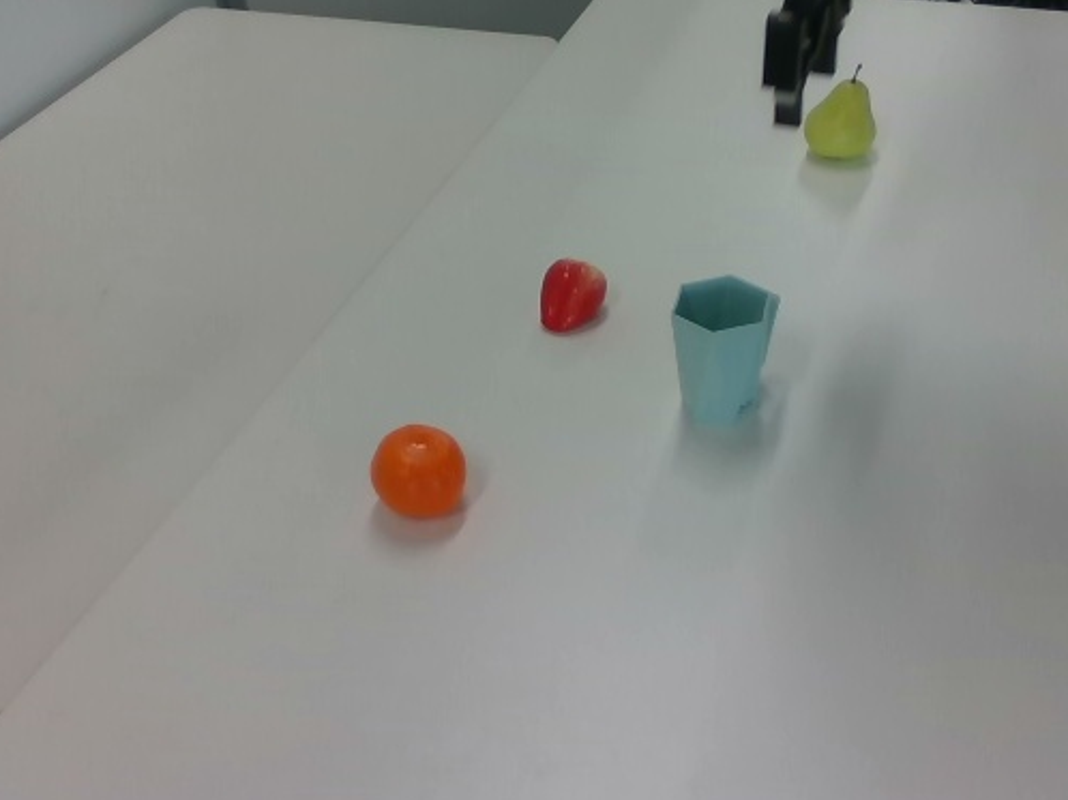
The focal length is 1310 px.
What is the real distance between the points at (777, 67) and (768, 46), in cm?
3.5
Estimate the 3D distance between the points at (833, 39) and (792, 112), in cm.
10.0
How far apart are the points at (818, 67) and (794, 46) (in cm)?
13.8
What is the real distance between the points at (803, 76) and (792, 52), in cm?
3.7
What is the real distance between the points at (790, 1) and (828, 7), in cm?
3.5
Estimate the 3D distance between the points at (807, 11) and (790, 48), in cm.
3.5
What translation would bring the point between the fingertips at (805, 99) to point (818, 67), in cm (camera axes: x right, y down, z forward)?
1.6, -3.2, 2.6
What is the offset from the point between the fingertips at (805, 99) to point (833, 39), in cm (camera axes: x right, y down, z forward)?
2.4, -5.0, 0.4
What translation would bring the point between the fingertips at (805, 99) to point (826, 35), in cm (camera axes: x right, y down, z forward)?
1.9, -5.4, 0.5
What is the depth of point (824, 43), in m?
1.091
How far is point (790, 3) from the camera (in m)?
0.993
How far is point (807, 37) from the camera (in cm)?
101.4
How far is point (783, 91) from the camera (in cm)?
100.0
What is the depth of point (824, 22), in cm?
100.6
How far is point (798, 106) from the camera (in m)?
1.030
